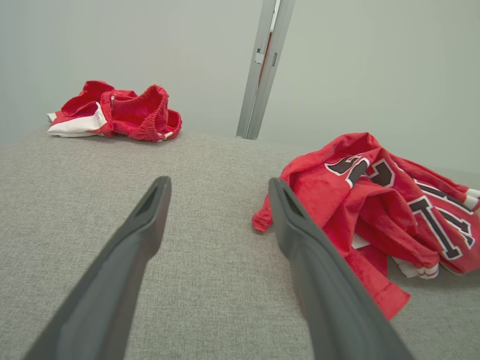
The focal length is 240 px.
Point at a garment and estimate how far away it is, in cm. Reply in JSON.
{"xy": [108, 111], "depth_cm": 36.2}
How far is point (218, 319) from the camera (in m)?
0.181
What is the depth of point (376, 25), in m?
0.631
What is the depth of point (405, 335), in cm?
18.9
